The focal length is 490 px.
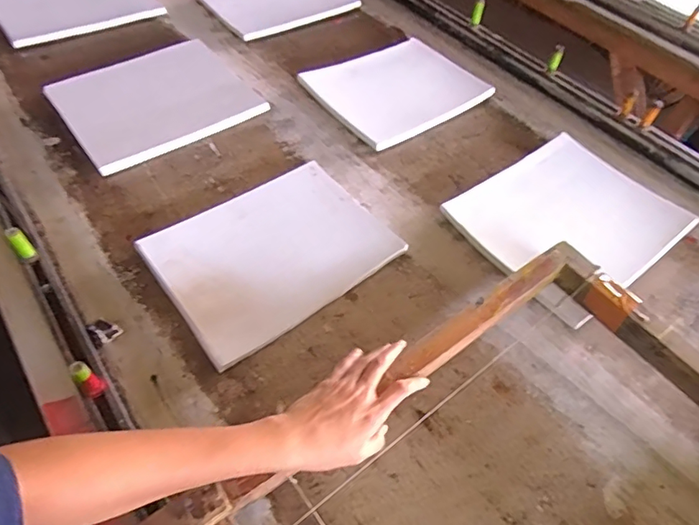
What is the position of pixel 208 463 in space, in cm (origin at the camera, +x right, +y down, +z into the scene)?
(-10.5, 15.1, 36.6)

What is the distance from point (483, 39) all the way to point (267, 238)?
2.093 ft

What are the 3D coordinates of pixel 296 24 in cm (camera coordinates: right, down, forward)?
(-10.3, -46.7, 96.0)

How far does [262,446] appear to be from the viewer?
0.390 meters

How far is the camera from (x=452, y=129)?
31.82 inches

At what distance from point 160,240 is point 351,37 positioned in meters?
0.615

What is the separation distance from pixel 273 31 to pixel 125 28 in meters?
0.280

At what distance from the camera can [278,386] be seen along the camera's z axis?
523 millimetres

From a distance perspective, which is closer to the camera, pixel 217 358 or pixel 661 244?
pixel 217 358

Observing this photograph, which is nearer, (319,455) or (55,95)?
(319,455)

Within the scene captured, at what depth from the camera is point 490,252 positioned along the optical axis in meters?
0.659

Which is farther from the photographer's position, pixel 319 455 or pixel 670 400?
pixel 670 400

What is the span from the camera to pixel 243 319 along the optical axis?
55.6cm

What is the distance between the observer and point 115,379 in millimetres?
515

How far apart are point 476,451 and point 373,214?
0.329 metres

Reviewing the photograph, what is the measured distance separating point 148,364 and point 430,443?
0.308m

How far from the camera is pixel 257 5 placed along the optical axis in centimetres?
99.4

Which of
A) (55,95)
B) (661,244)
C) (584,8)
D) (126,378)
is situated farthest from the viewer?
(584,8)

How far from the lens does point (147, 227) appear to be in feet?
2.044

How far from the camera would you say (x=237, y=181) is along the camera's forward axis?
698 millimetres

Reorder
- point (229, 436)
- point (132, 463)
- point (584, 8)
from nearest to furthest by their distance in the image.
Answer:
point (132, 463)
point (229, 436)
point (584, 8)

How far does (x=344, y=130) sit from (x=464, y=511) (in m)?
0.562

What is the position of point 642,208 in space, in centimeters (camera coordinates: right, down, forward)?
(40.8, -7.5, 68.3)
